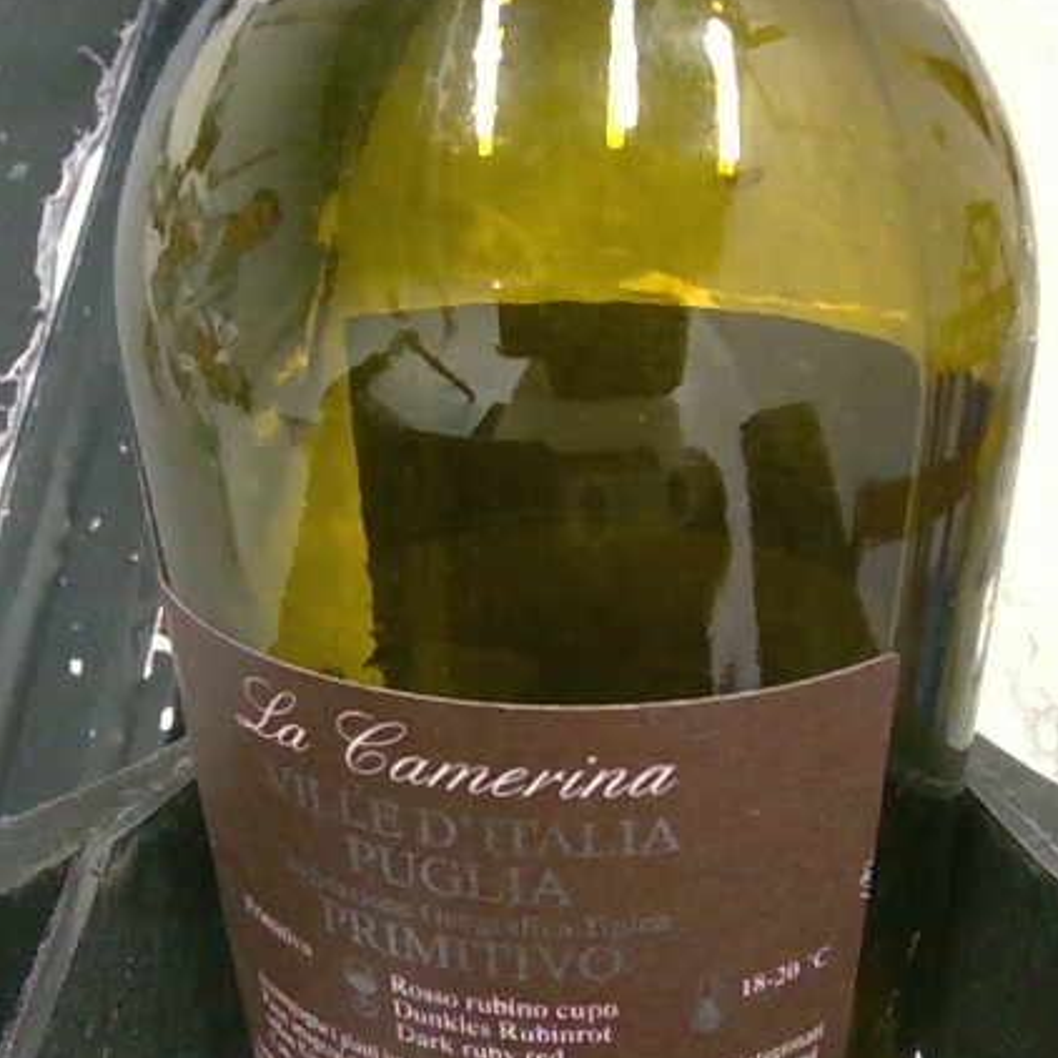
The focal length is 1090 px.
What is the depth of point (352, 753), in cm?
7.2
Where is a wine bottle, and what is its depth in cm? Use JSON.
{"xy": [577, 249], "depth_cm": 6.3}
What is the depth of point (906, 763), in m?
0.082
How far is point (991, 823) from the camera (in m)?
0.090
